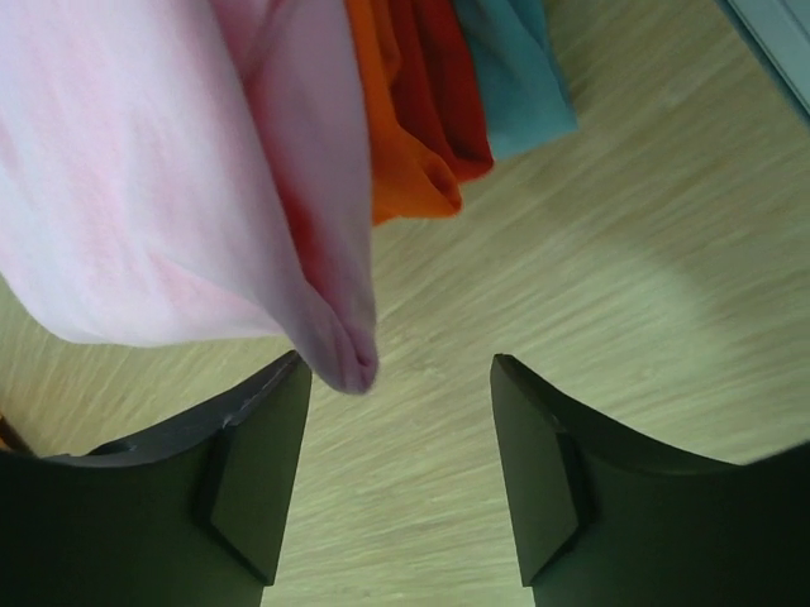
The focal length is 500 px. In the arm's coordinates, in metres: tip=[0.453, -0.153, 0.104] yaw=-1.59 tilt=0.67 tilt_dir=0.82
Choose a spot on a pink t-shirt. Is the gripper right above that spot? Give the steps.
Pink t-shirt: at (186, 165)
Where the gripper would land: (503, 269)
Error right in the picture ~ -0.032 m
Error up in the picture ~ 0.060 m
Picture right, in the arm's axes = (cos(yaw), sin(yaw)) = (cos(-1.59), sin(-1.59)) = (-0.019, -1.000)
Picture up, in the arm's axes = (-sin(yaw), cos(yaw)) = (1.000, -0.019)
Move = error right * picture right + error up * picture up = -0.032 * (-0.019, -1.000) + 0.060 * (1.000, -0.019) = (0.061, 0.031) m
New position = tip + move = (0.453, -0.153) + (0.061, 0.031) = (0.514, -0.122) m
Distance to move = sqrt(0.061**2 + 0.031**2) = 0.068 m
Lined up (within 0.02 m)? 0.068 >= 0.02, so no
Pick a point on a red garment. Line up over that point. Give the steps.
Red garment: at (434, 91)
Where the gripper would land: (503, 269)
Error right in the picture ~ -0.011 m
Error up in the picture ~ 0.074 m
Picture right, in the arm's axes = (cos(yaw), sin(yaw)) = (cos(-1.59), sin(-1.59)) = (-0.019, -1.000)
Picture up, in the arm's axes = (-sin(yaw), cos(yaw)) = (1.000, -0.019)
Move = error right * picture right + error up * picture up = -0.011 * (-0.019, -1.000) + 0.074 * (1.000, -0.019) = (0.074, 0.010) m
New position = tip + move = (0.453, -0.153) + (0.074, 0.010) = (0.527, -0.143) m
Distance to move = sqrt(0.074**2 + 0.010**2) = 0.075 m
Lined up to begin with (within 0.02 m)? 0.075 >= 0.02, so no
